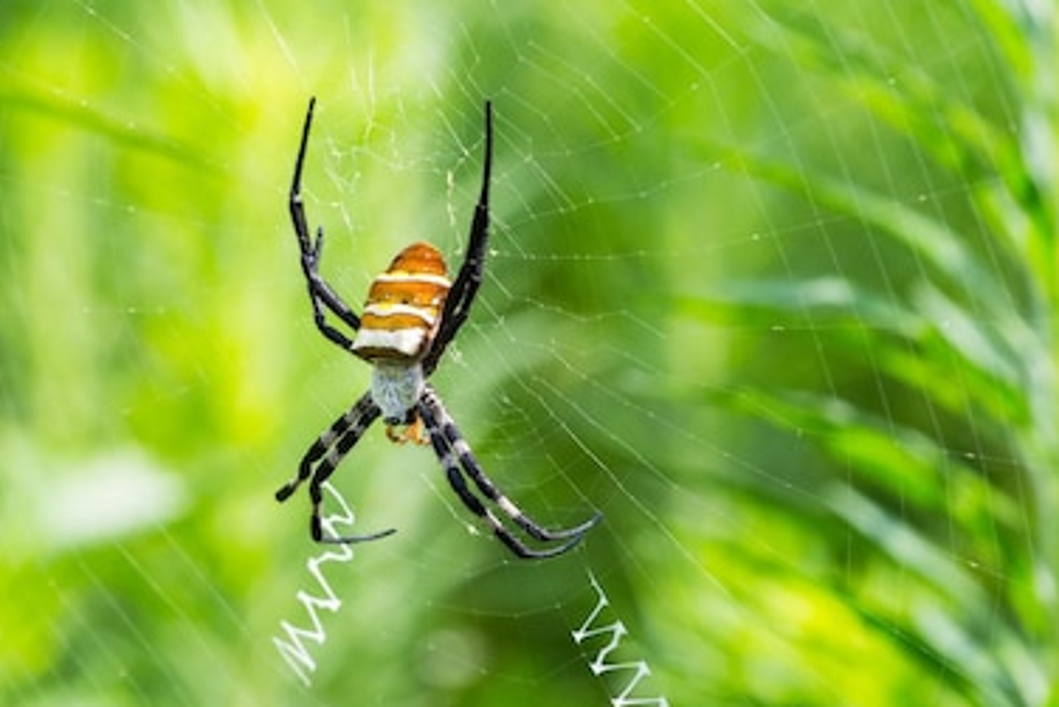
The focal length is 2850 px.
The spider near <406, 364> appears at a camera distance of 0.310 m.
The spot at pixel <581, 49> appears at a camera distance of 0.331 m.
The spot at pixel <139, 260> appears at a camera distance of 0.326 m.
The spot at pixel <722, 119> appears at a camera distance of 0.325 m.
The spot at pixel <911, 336> appears at a camera distance of 0.211 m.
The distance of the spot at pixel <581, 49> from the spider near <406, 364> is about 0.046 m.
